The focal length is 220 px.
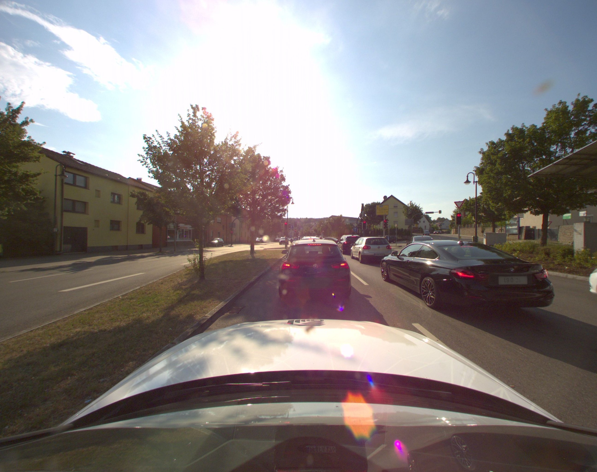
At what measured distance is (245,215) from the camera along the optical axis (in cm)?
1576

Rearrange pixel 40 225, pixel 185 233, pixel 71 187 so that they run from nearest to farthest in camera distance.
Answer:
pixel 40 225 < pixel 71 187 < pixel 185 233

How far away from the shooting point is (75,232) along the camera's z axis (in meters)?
18.9

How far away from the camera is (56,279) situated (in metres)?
8.60

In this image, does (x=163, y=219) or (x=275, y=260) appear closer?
(x=275, y=260)

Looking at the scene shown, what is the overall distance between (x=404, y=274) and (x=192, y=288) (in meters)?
6.76

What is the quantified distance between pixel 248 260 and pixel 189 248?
21.7 meters

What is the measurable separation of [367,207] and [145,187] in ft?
145

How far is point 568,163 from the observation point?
30.7 feet

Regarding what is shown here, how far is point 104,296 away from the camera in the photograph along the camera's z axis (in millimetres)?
5749

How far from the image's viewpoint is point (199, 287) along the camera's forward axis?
6092 mm

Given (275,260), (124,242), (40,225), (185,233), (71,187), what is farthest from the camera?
(185,233)

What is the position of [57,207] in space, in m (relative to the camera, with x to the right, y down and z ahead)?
(-19.00, -2.09, 17.27)

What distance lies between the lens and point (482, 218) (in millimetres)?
23902

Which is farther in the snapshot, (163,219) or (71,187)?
(163,219)

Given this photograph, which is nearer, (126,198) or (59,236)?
(59,236)

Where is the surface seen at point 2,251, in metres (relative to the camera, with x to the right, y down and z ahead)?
(-19.22, 1.04, 14.29)

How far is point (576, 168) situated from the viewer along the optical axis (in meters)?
9.71

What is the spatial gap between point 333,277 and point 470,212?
27.4 metres

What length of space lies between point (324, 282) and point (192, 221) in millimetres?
31594

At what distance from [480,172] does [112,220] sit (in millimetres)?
31902

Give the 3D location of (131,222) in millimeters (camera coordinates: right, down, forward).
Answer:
(-18952, -1306, 24769)

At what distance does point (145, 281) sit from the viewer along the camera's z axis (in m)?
7.85
